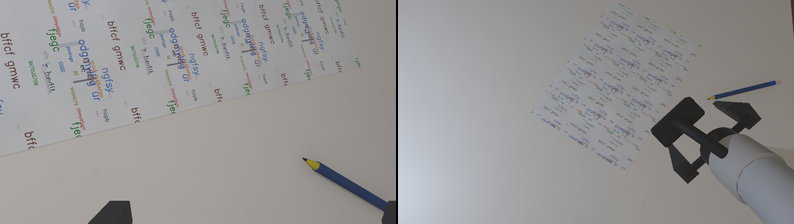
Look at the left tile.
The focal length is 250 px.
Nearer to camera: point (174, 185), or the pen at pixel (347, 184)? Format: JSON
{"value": "point (174, 185)"}

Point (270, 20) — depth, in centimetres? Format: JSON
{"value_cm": 21.1}

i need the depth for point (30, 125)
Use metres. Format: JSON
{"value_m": 0.145}

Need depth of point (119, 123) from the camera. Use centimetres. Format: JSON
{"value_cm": 16.0}

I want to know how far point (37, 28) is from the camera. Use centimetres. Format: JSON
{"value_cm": 15.6}

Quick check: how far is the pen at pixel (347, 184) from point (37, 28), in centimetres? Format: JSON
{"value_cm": 24.9}

